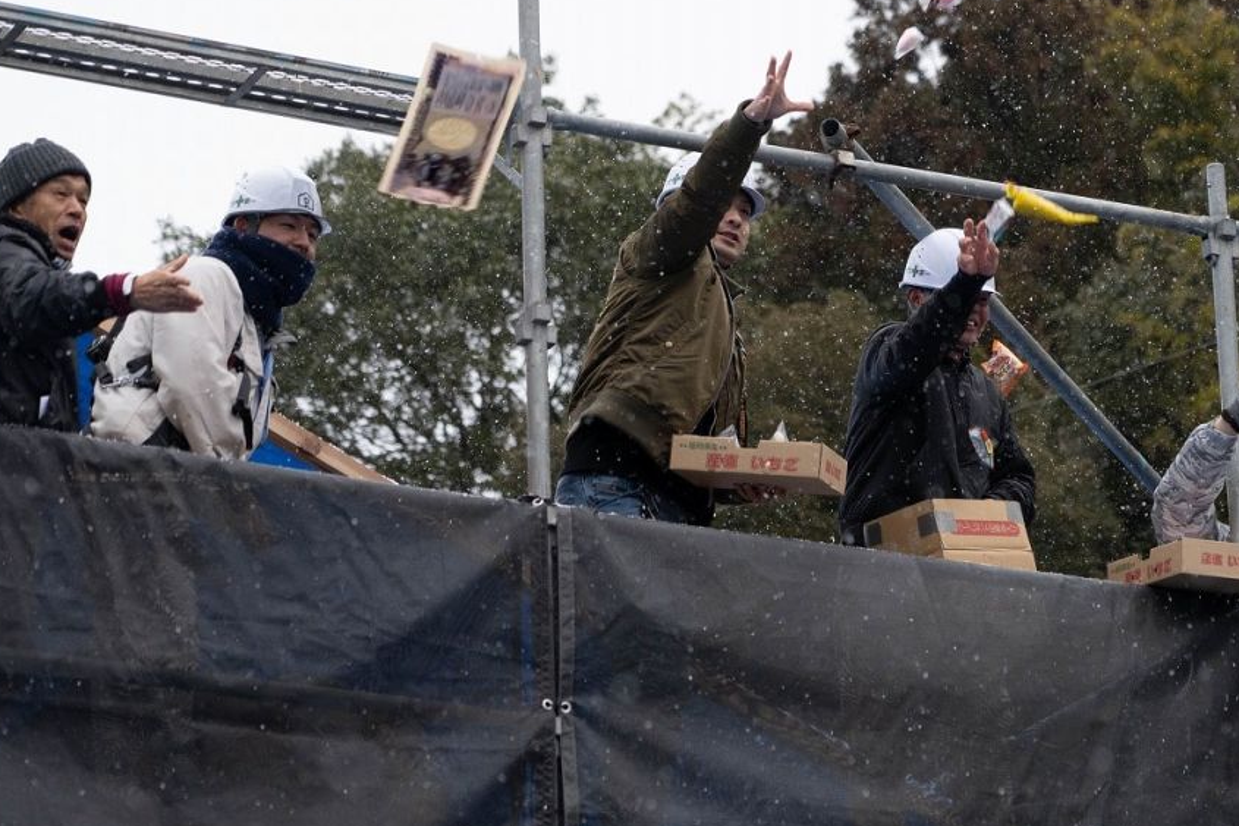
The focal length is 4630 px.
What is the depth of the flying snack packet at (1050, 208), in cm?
1247.3
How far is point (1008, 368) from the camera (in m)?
14.531
